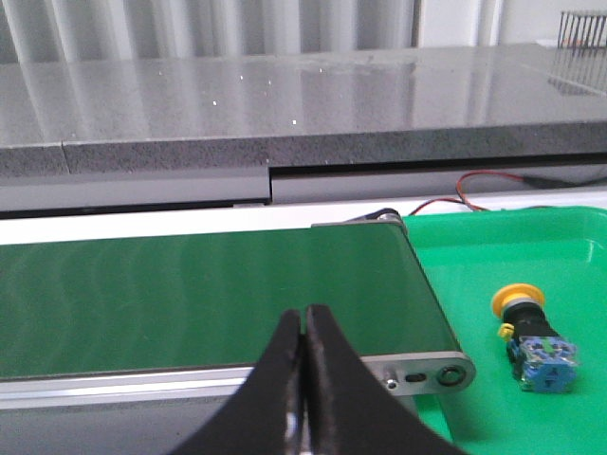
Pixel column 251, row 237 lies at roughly 379 mm from the camera.
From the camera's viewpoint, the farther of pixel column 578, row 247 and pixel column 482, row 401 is pixel column 578, row 247.
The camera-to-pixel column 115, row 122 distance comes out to 582 mm.
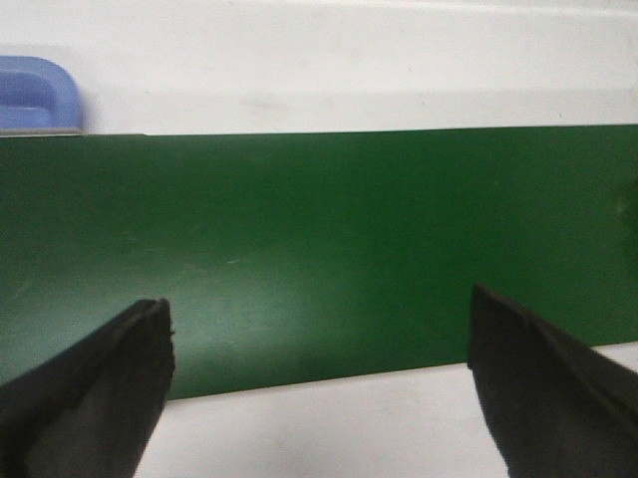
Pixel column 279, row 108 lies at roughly 385 mm from the camera.
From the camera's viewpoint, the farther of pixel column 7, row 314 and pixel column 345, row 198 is pixel column 345, row 198.
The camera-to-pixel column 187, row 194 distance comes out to 286 mm.
